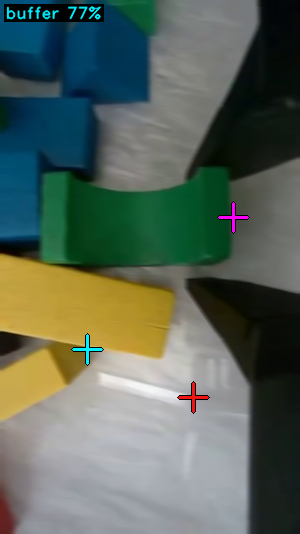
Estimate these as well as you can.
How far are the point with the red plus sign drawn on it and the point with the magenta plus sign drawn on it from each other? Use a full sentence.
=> The 3D distance between the point with the red plus sign drawn on it and the point with the magenta plus sign drawn on it comes to 3.0 inches.
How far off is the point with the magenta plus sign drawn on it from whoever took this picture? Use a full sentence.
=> The point with the magenta plus sign drawn on it lies at roughly 4.4 inches from the camera.
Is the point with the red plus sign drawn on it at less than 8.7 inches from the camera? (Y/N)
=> Y
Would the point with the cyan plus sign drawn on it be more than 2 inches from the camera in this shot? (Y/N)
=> Y
